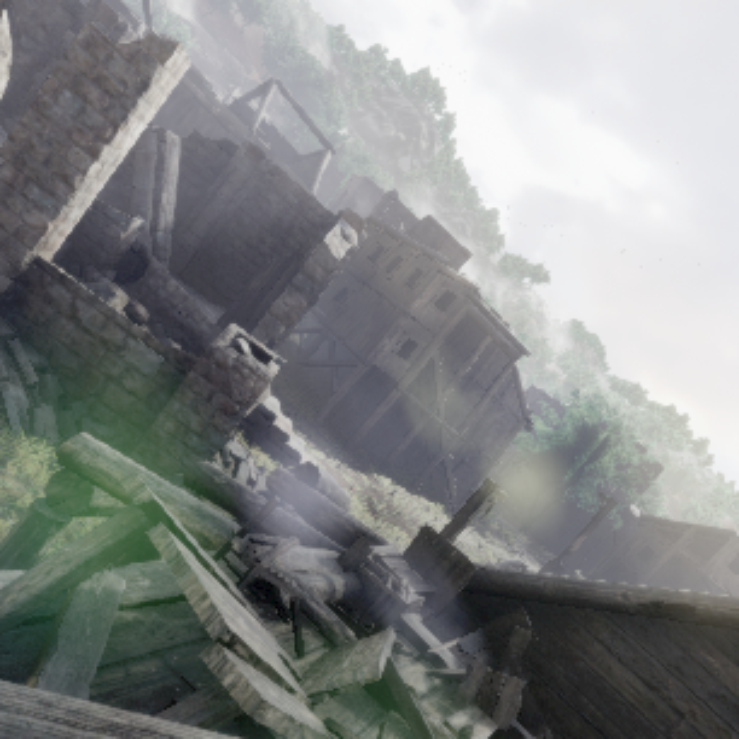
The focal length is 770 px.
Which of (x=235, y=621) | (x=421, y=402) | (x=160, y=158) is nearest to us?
(x=235, y=621)

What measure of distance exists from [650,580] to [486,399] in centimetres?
1815

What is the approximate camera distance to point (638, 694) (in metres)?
10.1

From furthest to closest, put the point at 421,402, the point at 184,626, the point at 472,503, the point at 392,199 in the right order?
the point at 392,199, the point at 421,402, the point at 472,503, the point at 184,626

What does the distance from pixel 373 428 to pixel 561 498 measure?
67.3 feet

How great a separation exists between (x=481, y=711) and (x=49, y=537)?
16.6 ft

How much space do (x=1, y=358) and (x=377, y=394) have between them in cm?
2639

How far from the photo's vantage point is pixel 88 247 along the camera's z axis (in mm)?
19794

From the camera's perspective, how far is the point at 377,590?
28.4 ft

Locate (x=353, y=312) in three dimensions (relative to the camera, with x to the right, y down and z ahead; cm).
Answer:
(-62, -255, 3910)

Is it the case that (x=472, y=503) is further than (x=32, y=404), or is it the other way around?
(x=472, y=503)

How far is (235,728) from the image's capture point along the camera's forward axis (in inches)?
181

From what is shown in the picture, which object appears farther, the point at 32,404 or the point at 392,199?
the point at 392,199

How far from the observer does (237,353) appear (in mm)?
15437

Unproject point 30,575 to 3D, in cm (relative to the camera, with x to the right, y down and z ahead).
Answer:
(-170, 106, 392)

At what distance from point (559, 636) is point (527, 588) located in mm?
869

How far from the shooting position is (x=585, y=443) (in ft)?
176

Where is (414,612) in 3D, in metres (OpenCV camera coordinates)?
(0.60, 3.22, 9.81)

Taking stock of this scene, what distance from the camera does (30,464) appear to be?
1250 cm

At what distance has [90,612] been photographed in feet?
14.2

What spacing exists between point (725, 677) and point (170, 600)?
803 centimetres

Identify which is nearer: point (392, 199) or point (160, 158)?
point (160, 158)

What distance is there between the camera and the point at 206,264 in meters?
34.3
